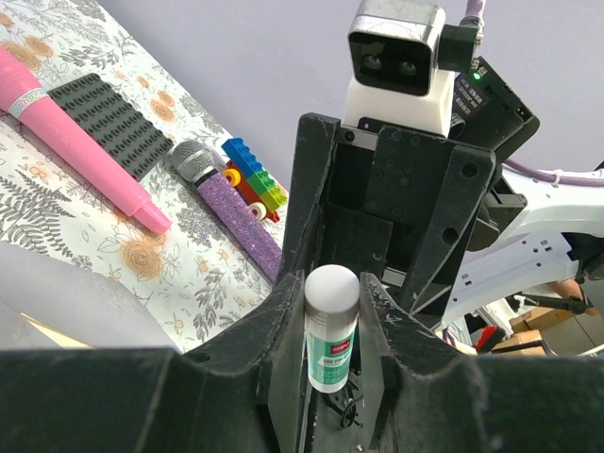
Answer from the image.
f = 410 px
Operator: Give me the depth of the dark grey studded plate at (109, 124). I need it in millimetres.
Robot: 498 mm
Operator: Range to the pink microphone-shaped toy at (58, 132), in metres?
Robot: 0.407 m
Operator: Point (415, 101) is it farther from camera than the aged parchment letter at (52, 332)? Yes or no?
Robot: no
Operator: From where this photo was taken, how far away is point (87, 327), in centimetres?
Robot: 34.4 cm
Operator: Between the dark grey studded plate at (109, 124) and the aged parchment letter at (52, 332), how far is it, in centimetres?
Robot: 27.0 cm
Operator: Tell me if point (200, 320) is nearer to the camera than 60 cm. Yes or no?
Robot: yes
